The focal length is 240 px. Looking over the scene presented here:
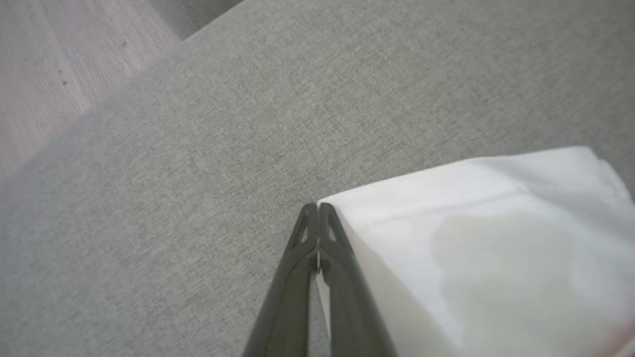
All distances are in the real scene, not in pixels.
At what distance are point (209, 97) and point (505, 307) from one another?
0.146 m

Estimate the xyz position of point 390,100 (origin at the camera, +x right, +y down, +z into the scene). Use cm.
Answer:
(3.0, -3.6, 9.8)

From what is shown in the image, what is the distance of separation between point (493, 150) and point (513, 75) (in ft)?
0.109

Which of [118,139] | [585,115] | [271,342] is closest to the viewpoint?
[271,342]

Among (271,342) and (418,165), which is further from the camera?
(418,165)

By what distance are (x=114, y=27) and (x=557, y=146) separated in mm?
755

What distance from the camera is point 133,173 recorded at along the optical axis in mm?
109

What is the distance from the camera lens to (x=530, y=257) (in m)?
0.085

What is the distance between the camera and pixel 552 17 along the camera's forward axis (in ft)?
0.314

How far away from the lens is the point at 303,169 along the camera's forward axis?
0.322 feet

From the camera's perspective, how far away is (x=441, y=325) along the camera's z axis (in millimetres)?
86

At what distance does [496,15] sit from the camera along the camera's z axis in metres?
0.098

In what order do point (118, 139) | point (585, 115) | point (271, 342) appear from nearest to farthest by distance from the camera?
point (271, 342), point (585, 115), point (118, 139)

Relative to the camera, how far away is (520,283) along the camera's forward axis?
84 millimetres

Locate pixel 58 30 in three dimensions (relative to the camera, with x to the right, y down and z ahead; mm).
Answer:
(-588, -359, 505)

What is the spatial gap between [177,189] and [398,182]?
0.303 feet

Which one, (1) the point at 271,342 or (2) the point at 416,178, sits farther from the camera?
(2) the point at 416,178

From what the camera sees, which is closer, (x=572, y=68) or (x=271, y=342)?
(x=271, y=342)

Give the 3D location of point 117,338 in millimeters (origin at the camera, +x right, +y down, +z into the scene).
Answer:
(-86, 65, 99)

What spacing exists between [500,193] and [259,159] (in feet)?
0.310

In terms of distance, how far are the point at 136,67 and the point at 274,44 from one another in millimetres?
562

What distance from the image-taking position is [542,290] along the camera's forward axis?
83 mm

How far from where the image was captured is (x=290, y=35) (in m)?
0.110
